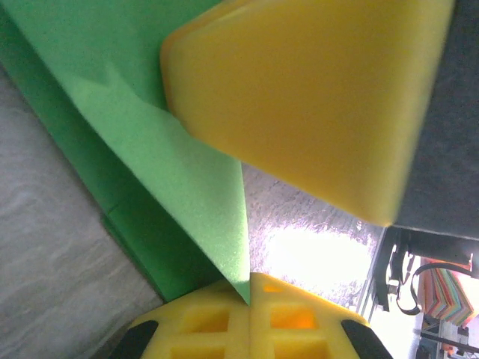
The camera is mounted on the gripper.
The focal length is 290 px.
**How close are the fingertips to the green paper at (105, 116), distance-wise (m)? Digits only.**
0.066

